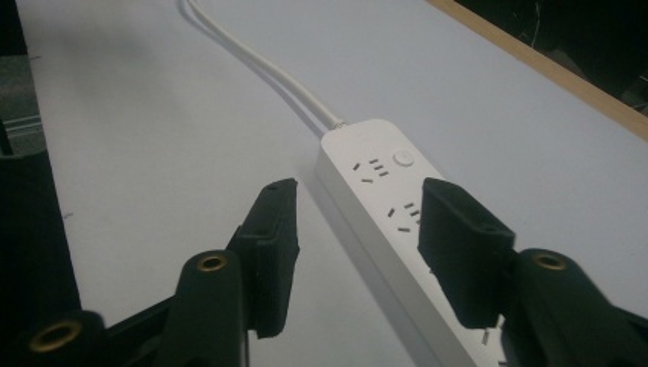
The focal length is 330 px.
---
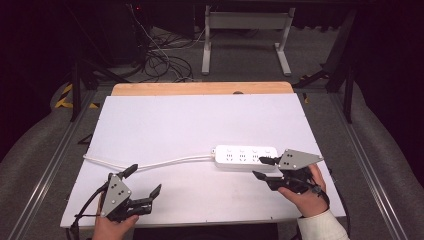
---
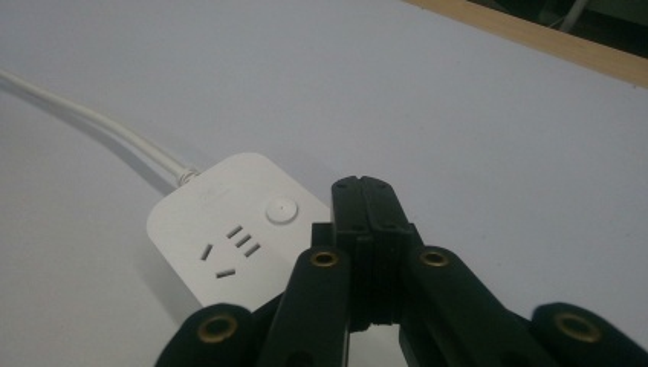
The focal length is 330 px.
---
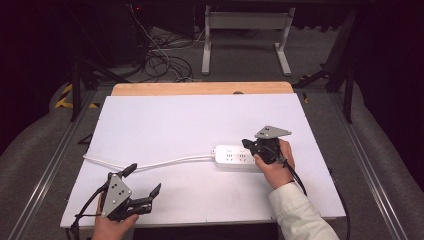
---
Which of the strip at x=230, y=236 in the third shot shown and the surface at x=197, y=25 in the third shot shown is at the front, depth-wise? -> the strip at x=230, y=236 in the third shot shown
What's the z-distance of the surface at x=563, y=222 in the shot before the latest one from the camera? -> 19.0 centimetres
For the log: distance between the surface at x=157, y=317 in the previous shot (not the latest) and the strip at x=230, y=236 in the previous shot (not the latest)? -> 5.4 centimetres
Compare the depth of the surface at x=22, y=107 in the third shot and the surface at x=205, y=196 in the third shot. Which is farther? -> the surface at x=22, y=107 in the third shot
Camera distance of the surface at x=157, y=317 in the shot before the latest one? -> 15.4 centimetres
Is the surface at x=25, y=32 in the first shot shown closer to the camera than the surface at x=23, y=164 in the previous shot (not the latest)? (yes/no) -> no
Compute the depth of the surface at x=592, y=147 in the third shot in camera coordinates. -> 22.6 centimetres
